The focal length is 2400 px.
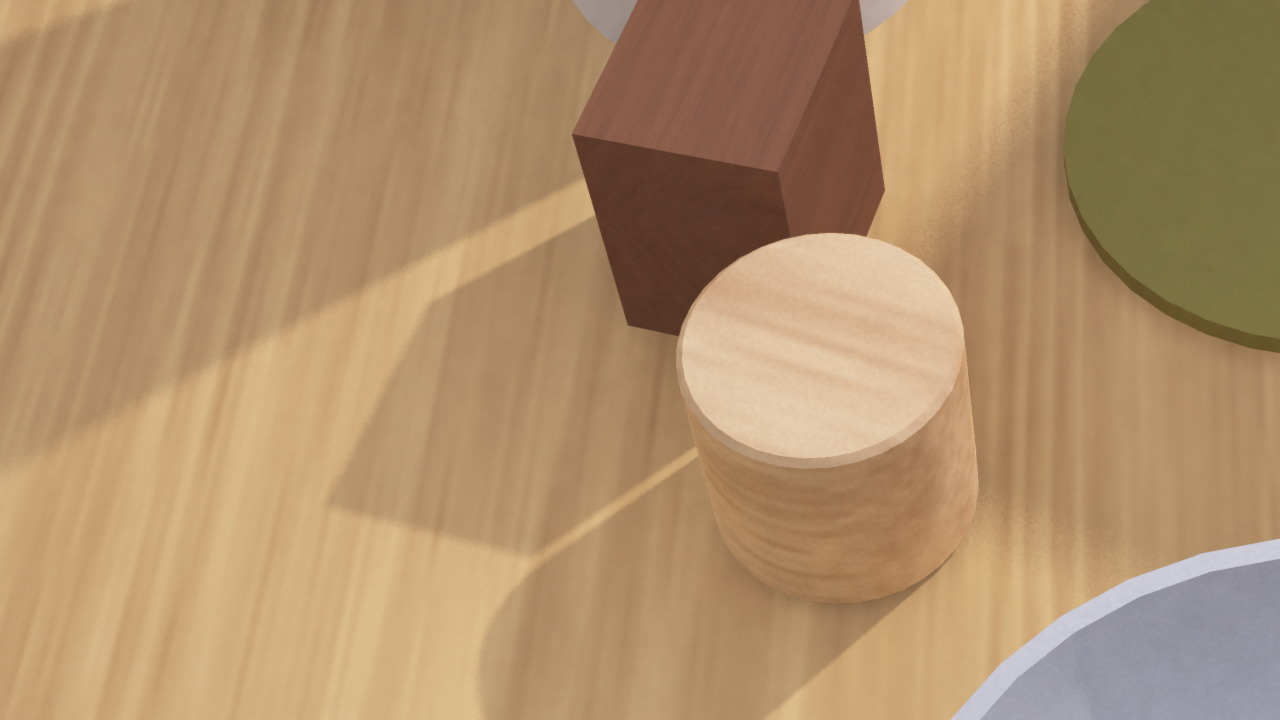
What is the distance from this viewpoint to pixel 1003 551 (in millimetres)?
376

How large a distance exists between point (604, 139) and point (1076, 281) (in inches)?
3.45

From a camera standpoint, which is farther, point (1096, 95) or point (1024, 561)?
point (1096, 95)

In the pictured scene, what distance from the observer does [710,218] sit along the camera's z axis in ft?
1.243

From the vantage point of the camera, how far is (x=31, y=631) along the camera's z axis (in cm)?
39.9

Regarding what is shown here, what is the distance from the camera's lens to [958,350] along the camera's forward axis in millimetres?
350

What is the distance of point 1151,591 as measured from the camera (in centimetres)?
32.3

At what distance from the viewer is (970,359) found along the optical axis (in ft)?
1.307

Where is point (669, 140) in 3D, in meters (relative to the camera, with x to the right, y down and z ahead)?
(0.005, -0.034, 0.370)

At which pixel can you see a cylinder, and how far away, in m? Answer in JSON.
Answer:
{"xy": [832, 415], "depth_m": 0.347}

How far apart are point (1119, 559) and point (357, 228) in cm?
15.2

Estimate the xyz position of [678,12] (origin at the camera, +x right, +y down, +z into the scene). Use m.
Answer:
(0.006, -0.056, 0.385)

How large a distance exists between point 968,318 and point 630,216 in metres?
0.061

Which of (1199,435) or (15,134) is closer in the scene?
(1199,435)

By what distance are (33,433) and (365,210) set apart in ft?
0.234

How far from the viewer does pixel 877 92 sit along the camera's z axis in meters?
0.436

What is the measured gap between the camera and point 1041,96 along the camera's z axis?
1.406ft

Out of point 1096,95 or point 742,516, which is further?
point 1096,95
